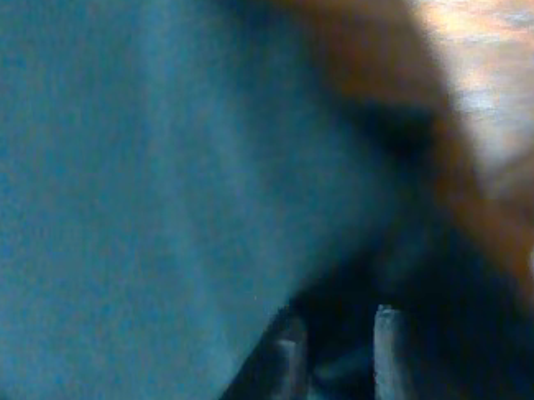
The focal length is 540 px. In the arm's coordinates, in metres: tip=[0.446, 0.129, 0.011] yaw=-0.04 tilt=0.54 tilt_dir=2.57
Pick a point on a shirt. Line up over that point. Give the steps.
Shirt: pixel (63, 137)
Going straight down, the gripper lands at: (367, 315)
Gap right in the image: about -0.101 m
Gap up in the image: about 0.028 m
Image right, in the arm's axes = (cos(yaw), sin(yaw)) = (cos(-0.04), sin(-0.04)) = (0.999, -0.040)
Image up, in the arm's axes = (-sin(yaw), cos(yaw)) = (0.040, 0.999)
Move = gap right * image right + gap up * image up = -0.101 * (0.999, -0.040) + 0.028 * (0.040, 0.999) = (-0.100, 0.032) m
Goal = tip + move = (0.446, 0.129) + (-0.100, 0.032) = (0.346, 0.161) m
Length of the move = sqrt((-0.100)^2 + 0.032^2) = 0.105 m
Already lined up (within 0.02 m)? 0.105 >= 0.02, so no
